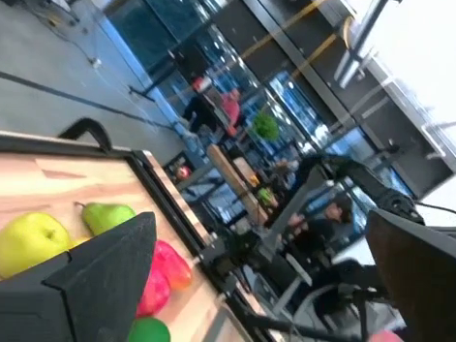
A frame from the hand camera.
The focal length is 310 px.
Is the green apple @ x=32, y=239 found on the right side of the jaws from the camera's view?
No.
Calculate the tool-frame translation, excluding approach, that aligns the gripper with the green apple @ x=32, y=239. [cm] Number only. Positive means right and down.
(-22.8, 13.0)
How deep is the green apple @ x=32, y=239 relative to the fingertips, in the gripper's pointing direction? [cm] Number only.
19.4
